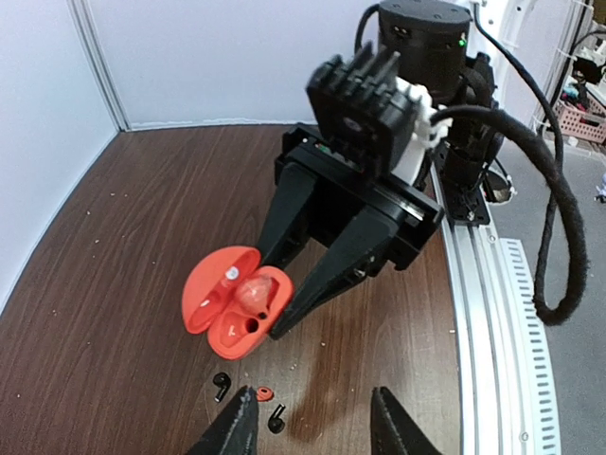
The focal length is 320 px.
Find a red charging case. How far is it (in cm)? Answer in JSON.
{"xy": [234, 299], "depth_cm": 14.2}
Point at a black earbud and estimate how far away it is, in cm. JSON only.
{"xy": [222, 379], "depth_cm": 30.8}
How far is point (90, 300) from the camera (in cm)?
37.9
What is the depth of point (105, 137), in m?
0.657
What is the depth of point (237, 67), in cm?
59.0
